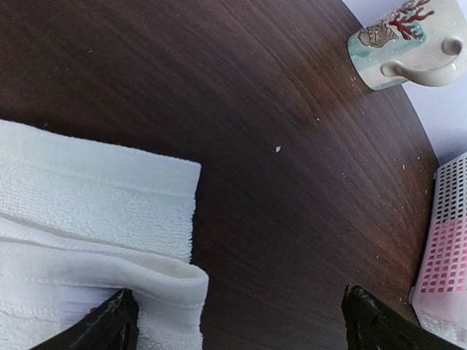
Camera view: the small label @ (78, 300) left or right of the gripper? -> I'm going with left.
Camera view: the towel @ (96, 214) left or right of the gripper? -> I'm going with left.
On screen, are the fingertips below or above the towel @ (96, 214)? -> In the frame, the fingertips are below the towel @ (96, 214).
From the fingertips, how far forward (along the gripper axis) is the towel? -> Around 0.5 inches forward.
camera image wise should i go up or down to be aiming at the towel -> Move the hand up.
